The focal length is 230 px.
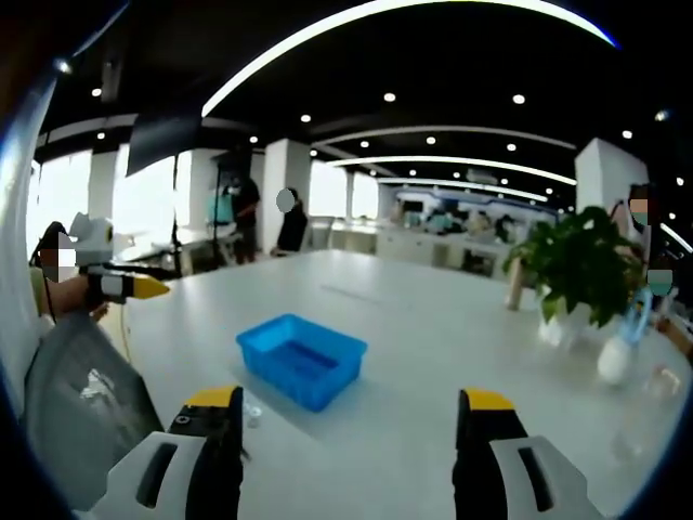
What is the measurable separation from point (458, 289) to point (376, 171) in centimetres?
491.2

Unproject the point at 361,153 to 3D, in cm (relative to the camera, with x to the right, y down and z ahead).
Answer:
(26.3, -278.3, 462.8)

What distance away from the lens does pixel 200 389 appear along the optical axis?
249 mm

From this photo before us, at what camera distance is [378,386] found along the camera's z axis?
0.308 metres

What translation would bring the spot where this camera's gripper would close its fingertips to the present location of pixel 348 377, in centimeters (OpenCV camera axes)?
(-0.6, 7.8, 17.2)

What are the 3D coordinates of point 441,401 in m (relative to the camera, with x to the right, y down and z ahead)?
(0.129, 0.175, 0.271)

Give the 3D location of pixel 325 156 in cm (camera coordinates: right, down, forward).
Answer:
(-54.6, -273.8, 468.8)

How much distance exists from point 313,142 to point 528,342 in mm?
4509

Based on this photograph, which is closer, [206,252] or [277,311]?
[277,311]

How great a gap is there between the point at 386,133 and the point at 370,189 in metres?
1.781

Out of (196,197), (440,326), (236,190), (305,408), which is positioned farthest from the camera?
(196,197)

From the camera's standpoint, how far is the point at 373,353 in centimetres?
39.1

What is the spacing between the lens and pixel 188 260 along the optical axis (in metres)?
2.445

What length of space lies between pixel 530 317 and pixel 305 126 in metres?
4.042

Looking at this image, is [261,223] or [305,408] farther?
[261,223]

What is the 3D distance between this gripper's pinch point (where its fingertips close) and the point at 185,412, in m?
0.095

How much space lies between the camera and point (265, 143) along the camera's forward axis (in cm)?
372.0

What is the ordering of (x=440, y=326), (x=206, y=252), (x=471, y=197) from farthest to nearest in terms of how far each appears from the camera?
1. (x=471, y=197)
2. (x=206, y=252)
3. (x=440, y=326)

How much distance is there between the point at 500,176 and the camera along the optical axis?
397.1 cm

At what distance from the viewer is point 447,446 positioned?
0.193 meters

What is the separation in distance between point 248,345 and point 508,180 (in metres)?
5.655

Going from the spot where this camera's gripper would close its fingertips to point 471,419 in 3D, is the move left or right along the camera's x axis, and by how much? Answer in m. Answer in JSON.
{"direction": "right", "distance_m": 0.045}

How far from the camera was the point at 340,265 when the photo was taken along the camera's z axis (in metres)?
1.024

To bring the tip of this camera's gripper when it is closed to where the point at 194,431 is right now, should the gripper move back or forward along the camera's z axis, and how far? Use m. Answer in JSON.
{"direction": "back", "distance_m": 0.067}

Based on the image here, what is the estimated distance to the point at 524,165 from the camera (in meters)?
3.226

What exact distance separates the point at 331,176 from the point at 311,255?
434.8 centimetres

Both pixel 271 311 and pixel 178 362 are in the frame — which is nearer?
pixel 178 362
